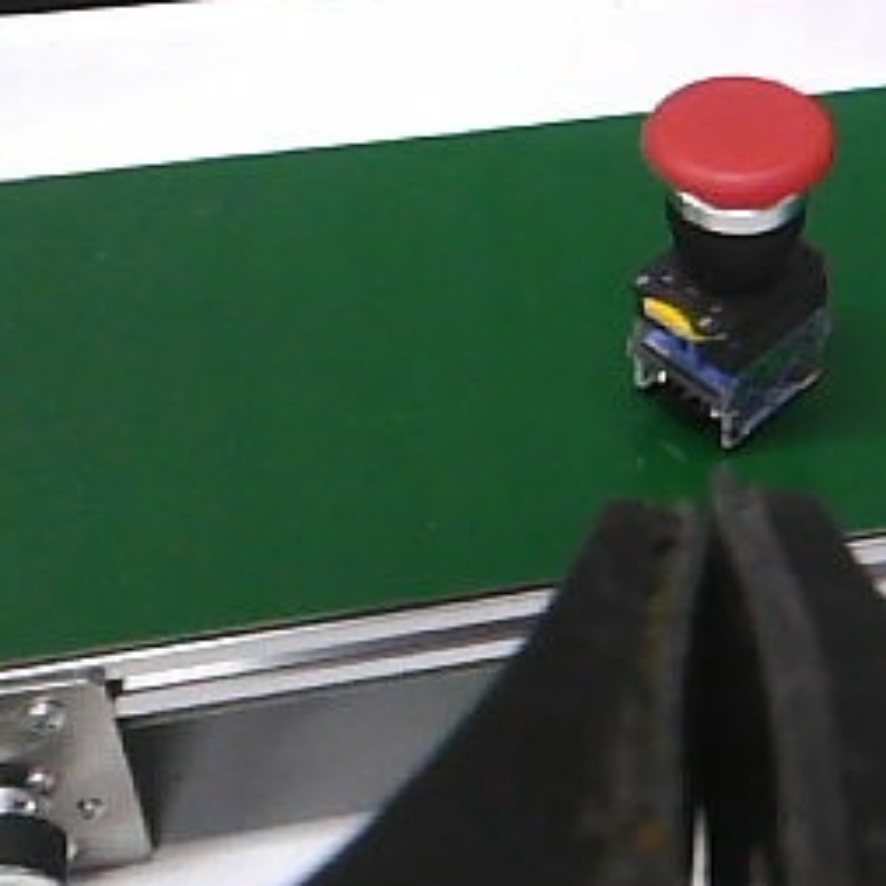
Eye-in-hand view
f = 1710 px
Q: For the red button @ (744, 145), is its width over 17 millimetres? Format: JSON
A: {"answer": true}
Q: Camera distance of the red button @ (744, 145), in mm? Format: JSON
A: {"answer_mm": 334}
